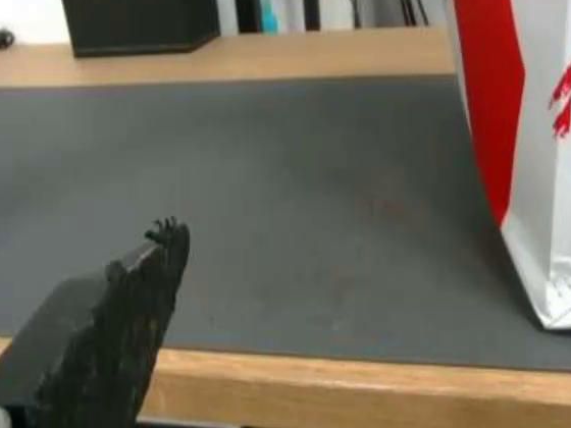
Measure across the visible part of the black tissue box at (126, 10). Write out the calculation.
Physical size: about 22.9 cm
Opposite edges: (65, 16), (216, 2)
Size in the image = sqrt((216 - 65)^2 + (16 - 2)^2) = 152 px
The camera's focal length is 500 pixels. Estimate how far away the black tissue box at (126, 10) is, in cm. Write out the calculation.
Depth = focal length * physical size / size in the image = 500 * 22.9 / 152 = 75.3 cm
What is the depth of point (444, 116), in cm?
48.0
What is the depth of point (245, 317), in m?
0.279
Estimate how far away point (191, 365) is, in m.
0.263
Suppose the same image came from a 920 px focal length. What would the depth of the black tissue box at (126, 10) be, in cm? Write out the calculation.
Depth = focal length * physical size / size in the image = 920 * 22.9 / 152 = 138.6 cm
